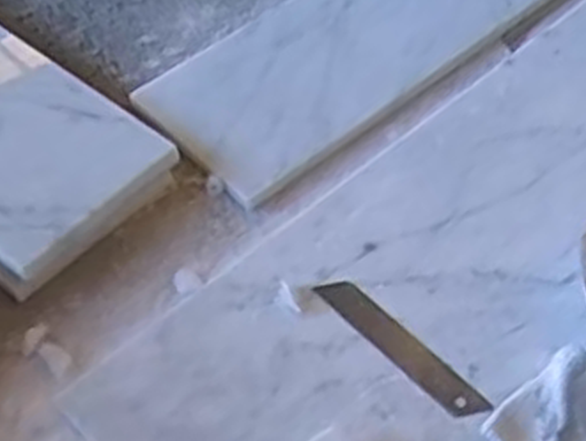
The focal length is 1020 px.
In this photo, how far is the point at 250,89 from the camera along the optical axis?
572 mm

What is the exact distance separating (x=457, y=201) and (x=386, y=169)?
0.04m

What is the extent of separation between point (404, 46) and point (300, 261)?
0.544 ft

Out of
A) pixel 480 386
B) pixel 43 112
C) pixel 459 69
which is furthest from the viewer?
pixel 459 69

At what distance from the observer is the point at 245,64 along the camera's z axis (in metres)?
0.58

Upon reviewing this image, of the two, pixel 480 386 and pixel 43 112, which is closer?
pixel 480 386

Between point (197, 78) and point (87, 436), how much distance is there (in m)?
0.22

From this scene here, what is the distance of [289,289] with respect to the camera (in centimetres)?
49.4

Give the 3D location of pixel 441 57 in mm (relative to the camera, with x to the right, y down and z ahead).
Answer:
(87, -95, 595)

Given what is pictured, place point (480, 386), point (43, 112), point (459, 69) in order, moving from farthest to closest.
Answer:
point (459, 69)
point (43, 112)
point (480, 386)

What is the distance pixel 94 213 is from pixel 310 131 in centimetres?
12.7

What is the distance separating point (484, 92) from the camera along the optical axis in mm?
580

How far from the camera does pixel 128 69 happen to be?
60.0 centimetres

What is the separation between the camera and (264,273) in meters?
0.50

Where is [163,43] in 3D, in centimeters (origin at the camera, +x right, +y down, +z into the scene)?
(-7.5, -10.4, 61.2)

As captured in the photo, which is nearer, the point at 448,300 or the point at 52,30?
the point at 448,300

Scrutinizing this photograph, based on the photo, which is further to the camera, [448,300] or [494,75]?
[494,75]

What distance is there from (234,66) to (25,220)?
0.508 feet

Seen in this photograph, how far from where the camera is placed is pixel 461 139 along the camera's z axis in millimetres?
555

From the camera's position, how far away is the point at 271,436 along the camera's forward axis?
44.8 cm

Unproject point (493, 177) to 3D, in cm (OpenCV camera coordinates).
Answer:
(10.7, -2.3, 53.8)

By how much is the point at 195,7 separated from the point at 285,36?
67 mm

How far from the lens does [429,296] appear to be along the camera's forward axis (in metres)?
0.49
